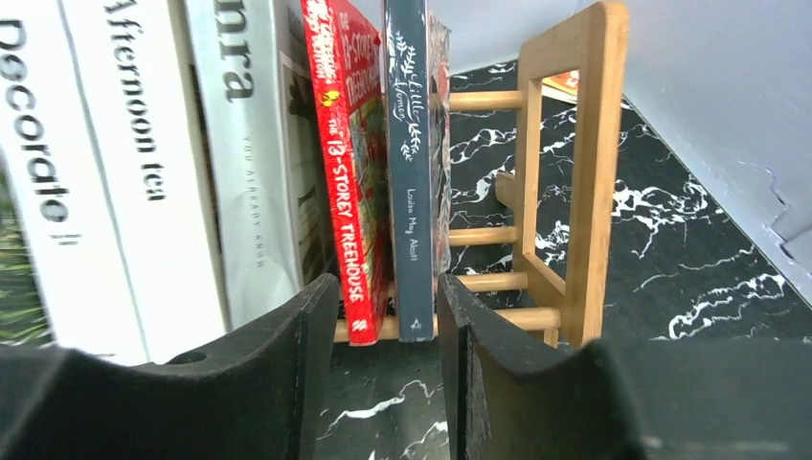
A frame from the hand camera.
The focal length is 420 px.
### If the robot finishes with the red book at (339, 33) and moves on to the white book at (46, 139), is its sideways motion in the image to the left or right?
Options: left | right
left

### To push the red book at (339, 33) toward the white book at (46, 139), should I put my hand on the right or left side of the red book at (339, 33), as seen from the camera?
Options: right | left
right

